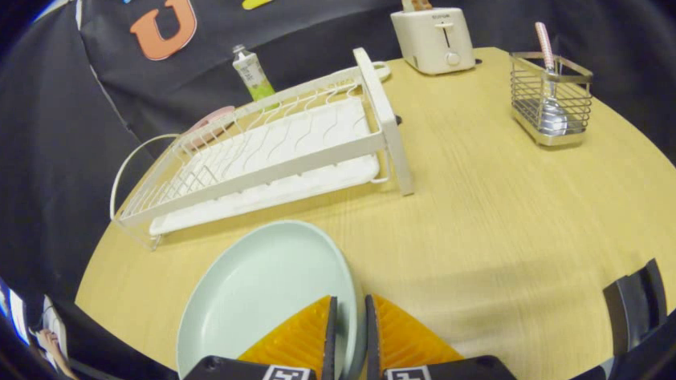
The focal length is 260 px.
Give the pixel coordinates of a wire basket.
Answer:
(551,99)

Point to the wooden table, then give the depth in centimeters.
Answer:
(526, 222), 17.8 centimeters

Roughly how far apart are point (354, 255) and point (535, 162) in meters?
0.225

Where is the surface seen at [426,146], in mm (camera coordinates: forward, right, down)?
(304, 109, -63)

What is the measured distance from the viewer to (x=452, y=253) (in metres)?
0.185

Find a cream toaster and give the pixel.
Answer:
(434, 38)

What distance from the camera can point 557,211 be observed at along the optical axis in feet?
0.560

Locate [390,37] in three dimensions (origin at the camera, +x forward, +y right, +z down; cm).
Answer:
(68.1, 15.8, -56.8)

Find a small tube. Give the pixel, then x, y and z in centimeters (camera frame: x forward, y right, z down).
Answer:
(252, 73), at (53.9, -21.0, -32.2)

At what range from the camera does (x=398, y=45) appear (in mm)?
699

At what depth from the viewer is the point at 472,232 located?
19.4 cm

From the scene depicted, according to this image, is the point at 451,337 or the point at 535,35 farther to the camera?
the point at 535,35

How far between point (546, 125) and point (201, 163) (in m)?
0.578

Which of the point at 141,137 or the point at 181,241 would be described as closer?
the point at 181,241

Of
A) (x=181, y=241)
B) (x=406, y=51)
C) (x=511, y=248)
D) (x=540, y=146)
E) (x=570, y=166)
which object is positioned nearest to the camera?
(x=511, y=248)

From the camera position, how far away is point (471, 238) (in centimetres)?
19.0

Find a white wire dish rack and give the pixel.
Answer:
(271, 150)

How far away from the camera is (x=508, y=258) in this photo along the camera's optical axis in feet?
0.527

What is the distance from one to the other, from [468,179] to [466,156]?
4.3 centimetres

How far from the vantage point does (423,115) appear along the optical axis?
1.188 ft

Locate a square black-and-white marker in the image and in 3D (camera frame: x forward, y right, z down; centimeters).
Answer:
(284, 378), at (5.8, -1.8, 6.7)

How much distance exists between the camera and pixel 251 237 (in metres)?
0.227

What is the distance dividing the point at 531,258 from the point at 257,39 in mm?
935
